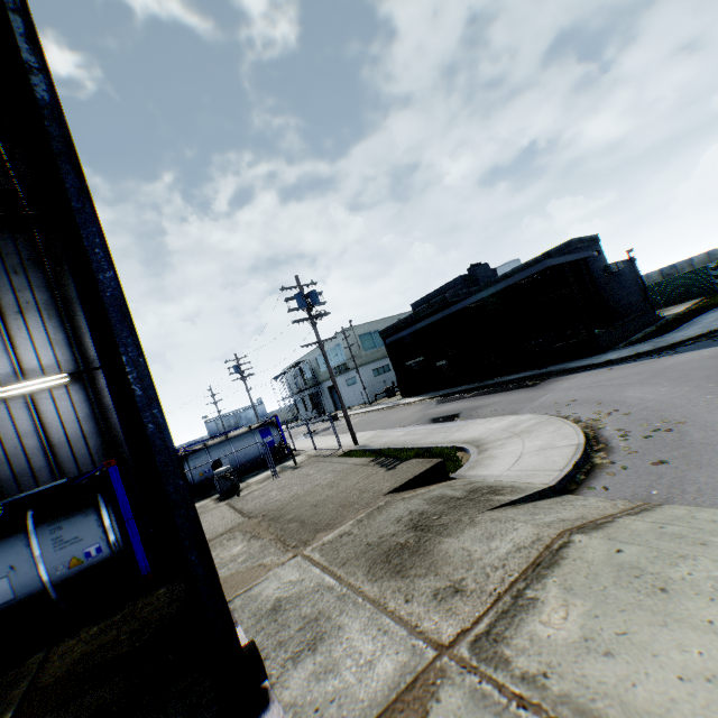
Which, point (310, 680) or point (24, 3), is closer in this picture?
point (310, 680)

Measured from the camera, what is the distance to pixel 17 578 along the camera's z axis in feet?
25.4

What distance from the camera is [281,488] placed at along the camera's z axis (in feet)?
43.7

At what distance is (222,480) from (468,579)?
17155mm

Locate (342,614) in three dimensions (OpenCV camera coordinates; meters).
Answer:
(-0.21, 3.32, 4.67)

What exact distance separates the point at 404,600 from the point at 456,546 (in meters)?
1.18

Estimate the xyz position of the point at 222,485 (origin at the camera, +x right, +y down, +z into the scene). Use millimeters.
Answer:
(-7149, 6619, 18828)

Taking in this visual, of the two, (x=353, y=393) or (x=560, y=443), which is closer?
(x=560, y=443)

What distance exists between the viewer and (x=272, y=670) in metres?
4.12

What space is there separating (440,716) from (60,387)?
43.0 feet

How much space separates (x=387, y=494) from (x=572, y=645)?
573 centimetres

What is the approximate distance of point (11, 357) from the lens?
10578mm

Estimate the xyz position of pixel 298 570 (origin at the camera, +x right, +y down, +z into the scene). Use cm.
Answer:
(-106, 373, 632)

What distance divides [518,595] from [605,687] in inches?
48.1

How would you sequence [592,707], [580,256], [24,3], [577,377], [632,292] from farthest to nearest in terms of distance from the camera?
[632,292]
[580,256]
[577,377]
[24,3]
[592,707]

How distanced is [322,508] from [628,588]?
6.97 metres

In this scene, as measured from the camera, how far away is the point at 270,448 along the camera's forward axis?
81.7 feet

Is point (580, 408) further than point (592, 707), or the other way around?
point (580, 408)

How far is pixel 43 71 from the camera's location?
4098 millimetres

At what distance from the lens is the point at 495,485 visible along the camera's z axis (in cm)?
787

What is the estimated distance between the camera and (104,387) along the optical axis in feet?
38.7

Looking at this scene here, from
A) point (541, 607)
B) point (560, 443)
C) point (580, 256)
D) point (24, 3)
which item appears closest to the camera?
point (541, 607)

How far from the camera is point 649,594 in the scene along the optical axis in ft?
10.9
